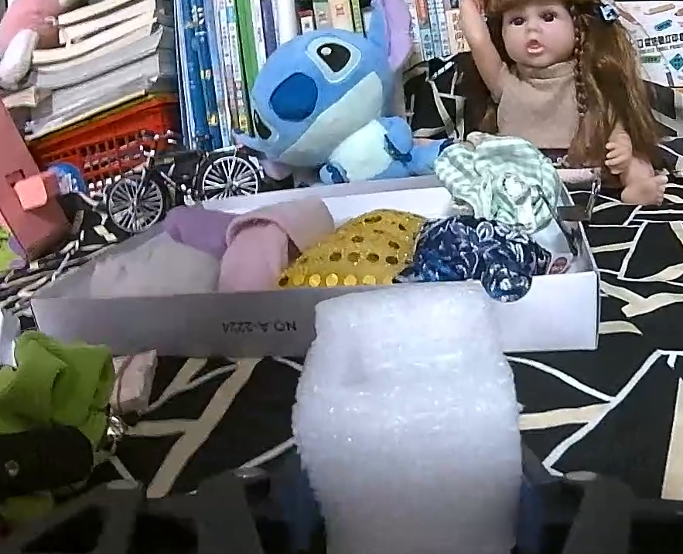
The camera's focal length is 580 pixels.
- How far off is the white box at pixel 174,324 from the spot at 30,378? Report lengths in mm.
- I'd say 108 mm.
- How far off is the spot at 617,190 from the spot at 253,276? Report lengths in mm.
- I'd say 336 mm.
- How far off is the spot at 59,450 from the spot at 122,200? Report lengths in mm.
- I'd say 522 mm.
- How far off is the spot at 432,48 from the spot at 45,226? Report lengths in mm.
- I'd say 497 mm.
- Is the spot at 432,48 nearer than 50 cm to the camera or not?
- Nope
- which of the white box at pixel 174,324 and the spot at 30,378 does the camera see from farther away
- The white box at pixel 174,324 sits farther back.
